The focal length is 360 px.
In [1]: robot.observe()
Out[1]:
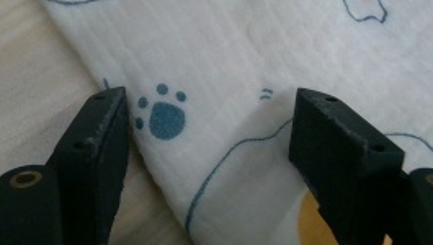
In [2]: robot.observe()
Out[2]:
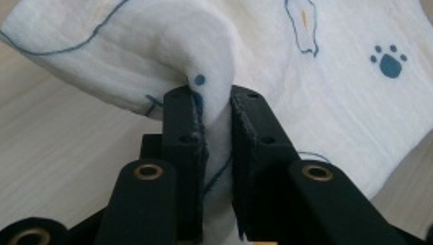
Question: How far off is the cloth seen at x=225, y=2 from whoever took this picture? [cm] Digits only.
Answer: 11.9

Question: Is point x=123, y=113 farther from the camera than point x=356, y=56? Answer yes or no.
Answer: Yes.

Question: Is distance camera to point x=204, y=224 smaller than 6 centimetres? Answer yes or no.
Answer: No.

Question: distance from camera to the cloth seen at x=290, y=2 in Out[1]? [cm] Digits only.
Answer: 11.1

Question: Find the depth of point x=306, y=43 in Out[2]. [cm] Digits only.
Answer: 14.2

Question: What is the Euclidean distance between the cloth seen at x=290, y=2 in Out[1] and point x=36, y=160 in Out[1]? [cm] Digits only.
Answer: 9.1

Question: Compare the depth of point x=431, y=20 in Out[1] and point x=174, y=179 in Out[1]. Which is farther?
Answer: point x=431, y=20 in Out[1]

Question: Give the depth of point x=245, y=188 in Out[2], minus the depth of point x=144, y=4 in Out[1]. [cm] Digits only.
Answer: -2.3

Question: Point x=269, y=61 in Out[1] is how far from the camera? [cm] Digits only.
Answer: 11.0

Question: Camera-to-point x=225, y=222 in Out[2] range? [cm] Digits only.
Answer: 9.2

